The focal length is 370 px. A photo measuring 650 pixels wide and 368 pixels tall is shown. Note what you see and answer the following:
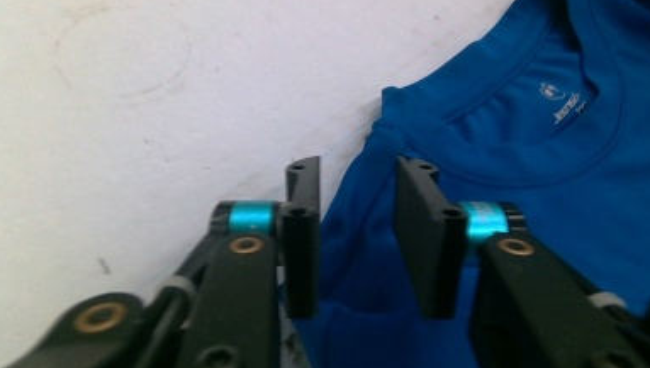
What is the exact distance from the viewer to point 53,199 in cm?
11.2

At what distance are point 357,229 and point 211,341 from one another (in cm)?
6.1

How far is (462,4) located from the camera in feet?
0.609

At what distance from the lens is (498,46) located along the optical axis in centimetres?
16.6

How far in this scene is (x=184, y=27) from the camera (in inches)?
6.06

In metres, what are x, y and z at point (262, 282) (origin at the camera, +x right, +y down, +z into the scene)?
(-0.010, 0.016, 0.059)

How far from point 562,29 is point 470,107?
0.255 ft

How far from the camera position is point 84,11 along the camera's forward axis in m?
0.152

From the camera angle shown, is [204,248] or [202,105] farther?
[202,105]

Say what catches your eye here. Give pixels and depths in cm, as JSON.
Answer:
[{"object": "shoulder fabric", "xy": [365, 262], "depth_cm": 9.9}, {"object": "collar label", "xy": [564, 104], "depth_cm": 15.3}]

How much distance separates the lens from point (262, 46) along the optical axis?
0.505 ft

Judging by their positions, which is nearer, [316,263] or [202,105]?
[316,263]

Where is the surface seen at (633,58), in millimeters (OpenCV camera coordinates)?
(148, -60, 174)

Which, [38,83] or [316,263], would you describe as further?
[38,83]

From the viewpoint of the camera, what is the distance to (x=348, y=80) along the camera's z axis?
0.494 feet

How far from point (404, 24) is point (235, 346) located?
0.542ft

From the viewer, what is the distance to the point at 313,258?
7.6cm

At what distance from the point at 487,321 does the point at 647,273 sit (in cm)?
9.6
